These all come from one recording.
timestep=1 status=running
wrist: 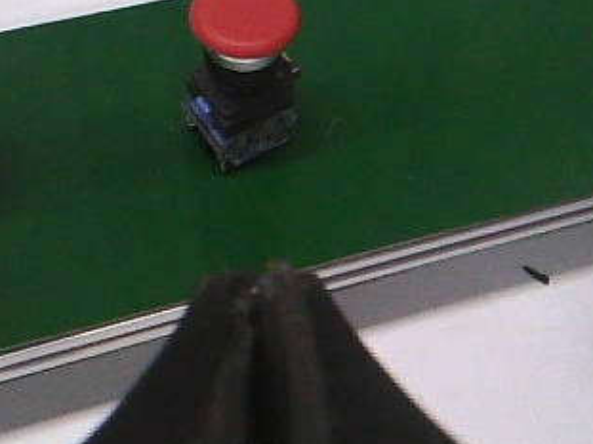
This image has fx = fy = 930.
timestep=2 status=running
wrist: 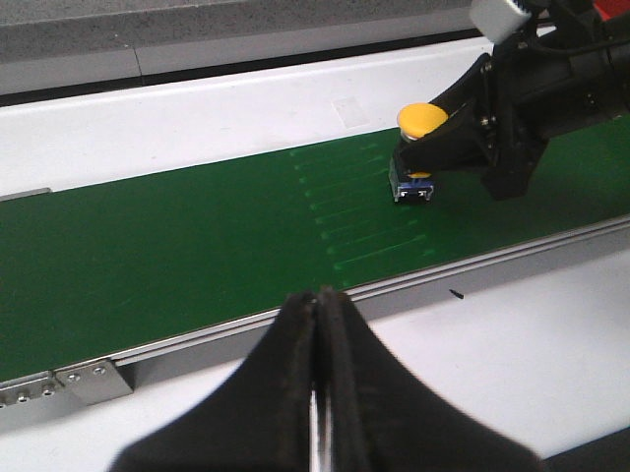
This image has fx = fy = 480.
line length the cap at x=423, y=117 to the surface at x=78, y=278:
10.7 inches
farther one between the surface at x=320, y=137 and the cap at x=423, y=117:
The surface at x=320, y=137
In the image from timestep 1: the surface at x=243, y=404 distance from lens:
3.6 inches
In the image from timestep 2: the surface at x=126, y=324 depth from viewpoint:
12.9 inches
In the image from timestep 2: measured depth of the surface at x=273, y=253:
14.4 inches
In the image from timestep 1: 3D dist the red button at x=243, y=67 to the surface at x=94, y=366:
6.1 inches
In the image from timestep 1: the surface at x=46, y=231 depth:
13.8 inches
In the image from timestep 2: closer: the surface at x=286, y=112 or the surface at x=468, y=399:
The surface at x=468, y=399
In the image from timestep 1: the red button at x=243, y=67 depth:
12.7 inches
